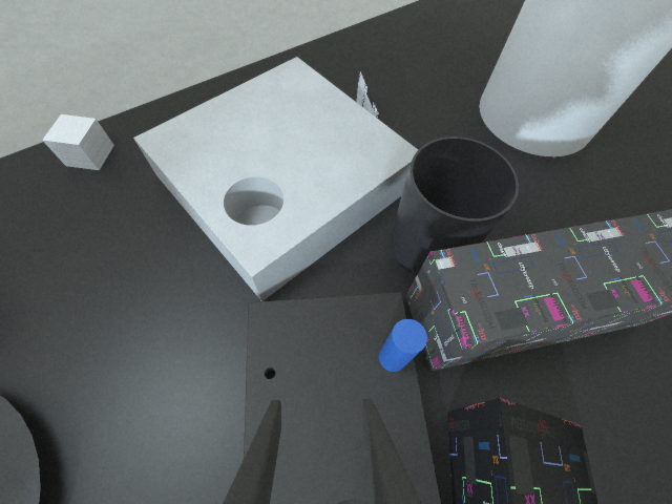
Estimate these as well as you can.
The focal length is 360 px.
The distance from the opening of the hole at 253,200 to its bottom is 43 mm.
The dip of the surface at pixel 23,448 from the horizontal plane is 23°.
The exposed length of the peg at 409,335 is 61 mm.
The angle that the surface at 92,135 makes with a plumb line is 1°.
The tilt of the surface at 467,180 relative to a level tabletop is 89°.
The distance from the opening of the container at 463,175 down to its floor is 96 mm.
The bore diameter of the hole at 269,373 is 9 mm.
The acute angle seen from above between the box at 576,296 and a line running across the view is 12°.
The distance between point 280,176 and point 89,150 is 210 mm.
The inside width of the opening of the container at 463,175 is 75 mm.
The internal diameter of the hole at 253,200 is 51 mm.
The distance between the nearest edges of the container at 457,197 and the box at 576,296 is 8 mm.
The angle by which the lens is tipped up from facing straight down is 29°.
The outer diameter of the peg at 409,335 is 22 mm.
